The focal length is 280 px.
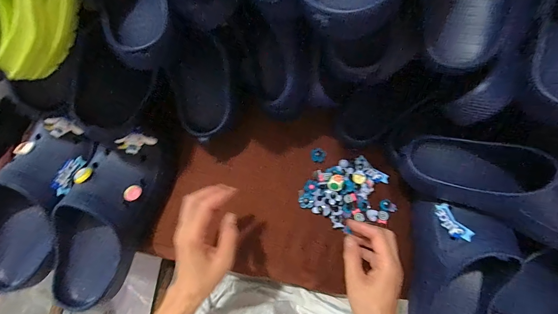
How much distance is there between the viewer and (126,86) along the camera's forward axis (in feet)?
1.289

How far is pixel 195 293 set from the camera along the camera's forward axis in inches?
12.62

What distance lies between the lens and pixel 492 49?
0.303 meters

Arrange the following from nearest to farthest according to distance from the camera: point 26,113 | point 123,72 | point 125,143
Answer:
1. point 123,72
2. point 125,143
3. point 26,113

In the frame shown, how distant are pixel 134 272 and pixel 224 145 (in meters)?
0.903

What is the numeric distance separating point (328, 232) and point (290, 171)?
0.122 m

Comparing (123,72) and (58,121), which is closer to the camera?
(123,72)

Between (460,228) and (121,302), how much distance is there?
3.901ft

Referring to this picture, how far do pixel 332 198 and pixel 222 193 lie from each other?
0.194 meters

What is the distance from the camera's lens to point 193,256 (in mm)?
322

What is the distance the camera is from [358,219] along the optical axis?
0.458m

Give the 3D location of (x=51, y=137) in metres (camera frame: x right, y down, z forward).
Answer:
(-0.364, -0.031, 0.442)

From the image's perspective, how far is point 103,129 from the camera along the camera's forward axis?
435 millimetres

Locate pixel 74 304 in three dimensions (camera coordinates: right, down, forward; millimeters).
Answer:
(-298, 215, 403)

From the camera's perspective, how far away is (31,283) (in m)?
0.420

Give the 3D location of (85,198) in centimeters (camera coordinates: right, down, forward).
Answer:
(-27.7, 6.0, 39.6)

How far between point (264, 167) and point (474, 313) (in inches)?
14.95

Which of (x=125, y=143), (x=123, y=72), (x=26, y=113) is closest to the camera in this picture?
(x=123, y=72)

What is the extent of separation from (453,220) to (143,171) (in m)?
0.470

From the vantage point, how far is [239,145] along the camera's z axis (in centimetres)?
49.2

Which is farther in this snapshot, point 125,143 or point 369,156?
point 369,156

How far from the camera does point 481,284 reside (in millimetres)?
406
